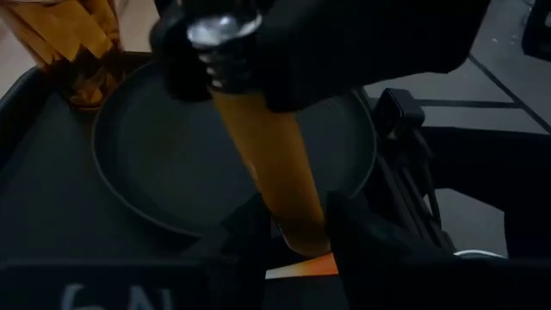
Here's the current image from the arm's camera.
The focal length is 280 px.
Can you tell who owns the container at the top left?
No, the photo can't show that.
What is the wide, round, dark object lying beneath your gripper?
It is a round black plate.
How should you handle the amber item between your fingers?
Grip it firmly but gently.
How much extra depth does the surface at (x=27, y=30) have over the surface at (x=234, y=14)?
~17.9 cm
How far away from the viewer does the round black plate near (x=172, y=155) sit?
~26.5 cm
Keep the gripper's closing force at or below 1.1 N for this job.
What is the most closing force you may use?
1.1 N
